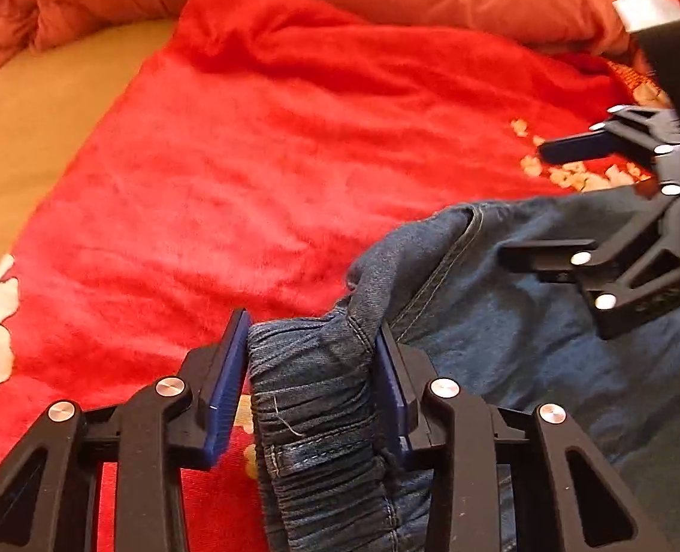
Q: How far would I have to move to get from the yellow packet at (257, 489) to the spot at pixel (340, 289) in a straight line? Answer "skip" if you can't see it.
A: skip
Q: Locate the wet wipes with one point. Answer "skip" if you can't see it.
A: skip
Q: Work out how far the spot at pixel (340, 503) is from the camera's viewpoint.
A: Approx. 10.0 cm.
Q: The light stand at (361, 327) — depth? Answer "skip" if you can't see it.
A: skip
